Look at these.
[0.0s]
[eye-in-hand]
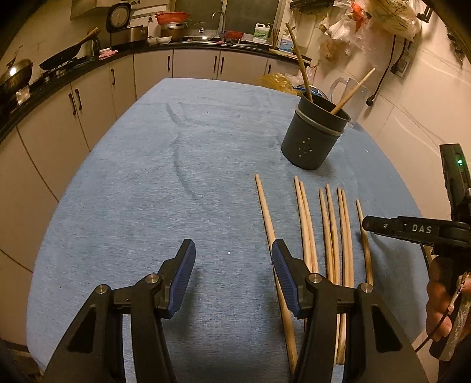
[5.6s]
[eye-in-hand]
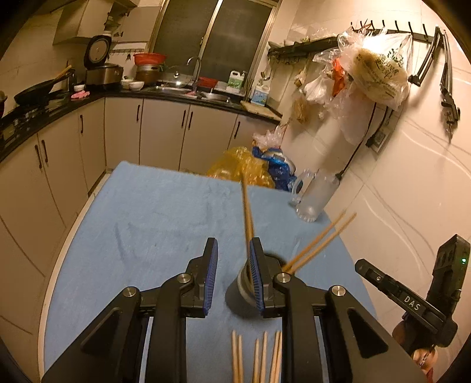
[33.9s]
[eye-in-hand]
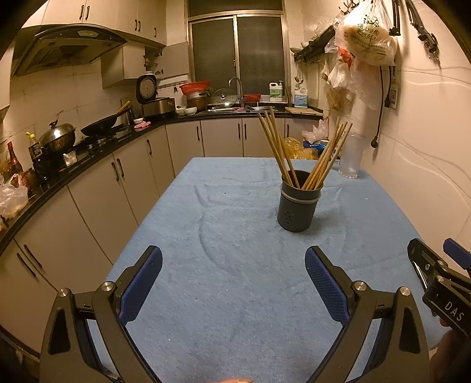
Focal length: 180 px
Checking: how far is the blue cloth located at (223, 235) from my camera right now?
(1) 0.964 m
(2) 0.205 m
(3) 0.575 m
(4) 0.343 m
4
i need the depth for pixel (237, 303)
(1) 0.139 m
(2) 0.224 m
2
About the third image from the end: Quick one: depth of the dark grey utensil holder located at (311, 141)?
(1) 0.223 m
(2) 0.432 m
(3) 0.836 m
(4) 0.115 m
1
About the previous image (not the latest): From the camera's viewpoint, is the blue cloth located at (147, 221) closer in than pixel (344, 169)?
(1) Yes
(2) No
1
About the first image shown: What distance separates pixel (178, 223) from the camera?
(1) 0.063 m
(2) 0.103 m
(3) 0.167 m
3
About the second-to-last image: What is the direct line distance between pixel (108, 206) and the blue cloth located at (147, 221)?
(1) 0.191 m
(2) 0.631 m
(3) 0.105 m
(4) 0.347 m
3
